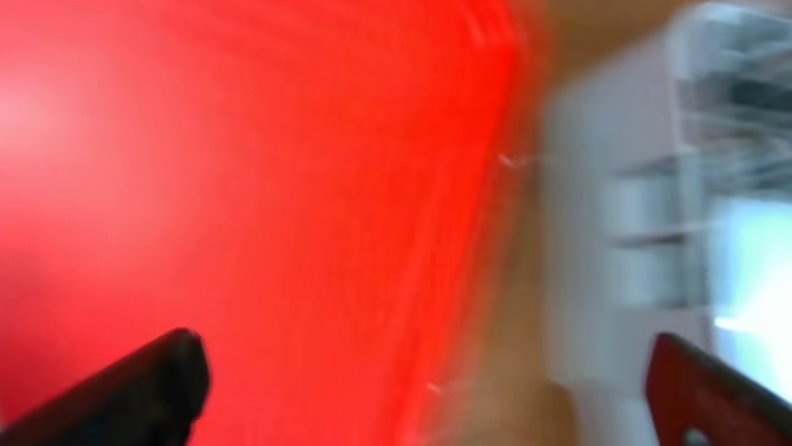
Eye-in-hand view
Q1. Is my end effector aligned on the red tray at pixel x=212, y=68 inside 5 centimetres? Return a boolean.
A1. false

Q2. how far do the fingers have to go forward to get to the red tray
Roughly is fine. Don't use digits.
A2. nineteen centimetres

